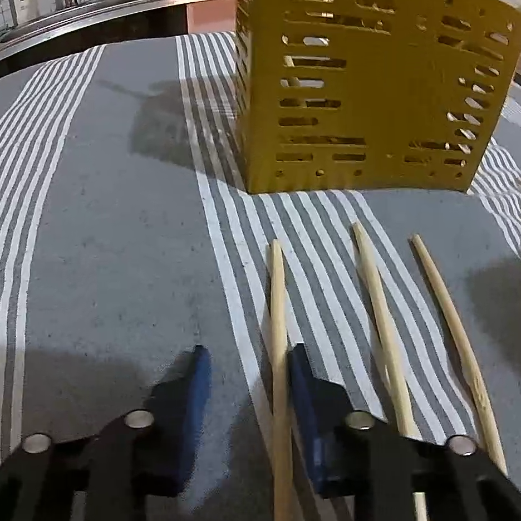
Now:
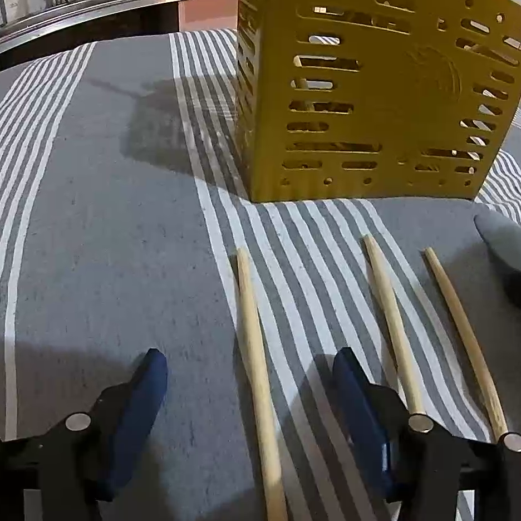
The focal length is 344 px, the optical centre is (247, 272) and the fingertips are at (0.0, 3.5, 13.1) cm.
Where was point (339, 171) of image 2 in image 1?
[330, 163]
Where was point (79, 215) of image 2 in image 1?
[88, 206]
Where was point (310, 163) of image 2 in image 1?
[303, 156]
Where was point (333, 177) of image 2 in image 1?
[325, 169]
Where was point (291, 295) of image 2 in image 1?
[282, 279]
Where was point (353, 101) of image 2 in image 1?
[342, 97]
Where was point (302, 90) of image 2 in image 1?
[294, 88]
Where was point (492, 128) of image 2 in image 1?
[480, 121]
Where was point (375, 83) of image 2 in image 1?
[363, 80]
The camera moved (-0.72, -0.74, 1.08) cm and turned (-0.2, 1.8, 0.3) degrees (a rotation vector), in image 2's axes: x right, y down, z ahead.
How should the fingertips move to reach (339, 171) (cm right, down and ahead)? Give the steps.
Match in image 1: (330, 163)
Lens distortion: small
Corrected for the turn = (330, 163) rotated by (0.2, -1.8, -0.3) degrees = (318, 162)
Shift in x = 318 - 339 = -21 px
Pixels from centre = 318 - 247 = 71 px
Depth = (focal length · move right - pixels from centre · move ahead) / shift = (344 · (-0.72) - 71 · 1.08) / (-21) = (-247.68 - 76.68) / (-21) = -324.36 / (-21) = 15.4 cm
Right of the camera ≈ 4.4 cm
Down from the camera ≈ -4.8 cm
Offset = (right, down, depth) - fingertips = (4.4, -4.8, 15.4) - (0.0, 3.5, 13.1) = (4.4, -8.3, 2.3) cm
Between the fingers? no
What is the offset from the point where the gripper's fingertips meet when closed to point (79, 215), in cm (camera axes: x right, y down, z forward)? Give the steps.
Match in image 1: (88, 206)
Lens distortion: too large to triangulate
Depth ≈ 15.4 cm
Right of the camera ≈ -8.3 cm
Down from the camera ≈ -2.8 cm
Offset = (right, down, depth) - fingertips = (-8.3, -2.8, 15.4) - (0.0, 3.5, 13.1) = (-8.3, -6.3, 2.3) cm
Between the fingers? no
